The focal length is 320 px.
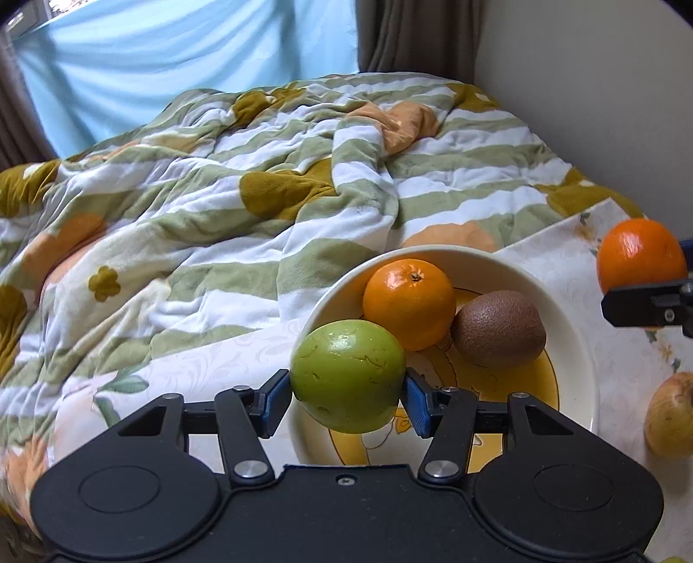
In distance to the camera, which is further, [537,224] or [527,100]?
[527,100]

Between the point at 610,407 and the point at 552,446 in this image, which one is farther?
the point at 610,407

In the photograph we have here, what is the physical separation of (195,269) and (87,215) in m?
0.324

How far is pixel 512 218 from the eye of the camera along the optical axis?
1.508 ft

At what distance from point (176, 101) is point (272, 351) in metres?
1.016

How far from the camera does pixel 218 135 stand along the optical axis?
712 millimetres

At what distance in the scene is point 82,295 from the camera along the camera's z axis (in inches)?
16.64

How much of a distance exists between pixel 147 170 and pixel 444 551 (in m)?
0.768

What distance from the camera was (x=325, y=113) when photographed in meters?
0.686

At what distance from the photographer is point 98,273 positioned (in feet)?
1.441

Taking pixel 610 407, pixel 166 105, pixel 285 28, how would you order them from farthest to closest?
pixel 166 105, pixel 285 28, pixel 610 407

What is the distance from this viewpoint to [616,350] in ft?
0.655

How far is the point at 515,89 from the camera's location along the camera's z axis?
79.2cm

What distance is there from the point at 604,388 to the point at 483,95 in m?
0.952

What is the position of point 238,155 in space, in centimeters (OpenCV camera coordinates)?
(-25.0, -33.9, 66.0)

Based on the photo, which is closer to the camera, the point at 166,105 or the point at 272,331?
the point at 272,331

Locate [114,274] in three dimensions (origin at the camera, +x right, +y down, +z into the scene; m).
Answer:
(-0.398, -0.049, 0.447)

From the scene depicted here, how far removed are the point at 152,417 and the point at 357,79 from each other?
1084mm

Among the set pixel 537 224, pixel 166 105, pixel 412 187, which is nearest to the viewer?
pixel 537 224

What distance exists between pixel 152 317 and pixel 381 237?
369mm

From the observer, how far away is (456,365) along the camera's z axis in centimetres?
19.8

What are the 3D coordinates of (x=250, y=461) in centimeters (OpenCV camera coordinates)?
(-2.1, 3.5, 6.3)

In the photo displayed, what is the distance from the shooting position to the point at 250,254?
503 mm
